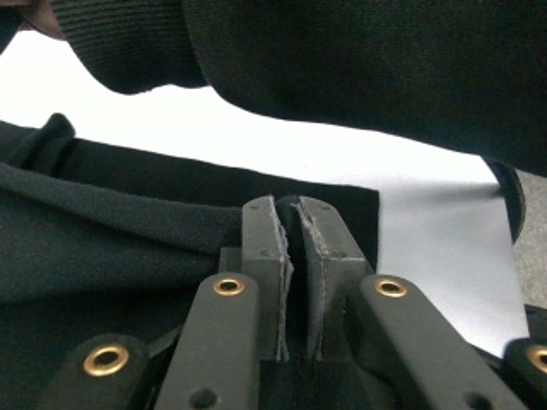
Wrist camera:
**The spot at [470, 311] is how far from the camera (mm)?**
Estimated at 184 millimeters.

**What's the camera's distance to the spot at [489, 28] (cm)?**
I'd say 11.0 centimeters.

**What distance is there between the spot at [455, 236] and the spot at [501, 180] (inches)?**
~2.3 inches

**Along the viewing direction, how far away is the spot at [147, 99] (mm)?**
Roughly 280 millimeters from the viewpoint.

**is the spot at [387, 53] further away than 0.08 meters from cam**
yes

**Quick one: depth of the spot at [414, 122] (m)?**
Looks like 0.139 meters.

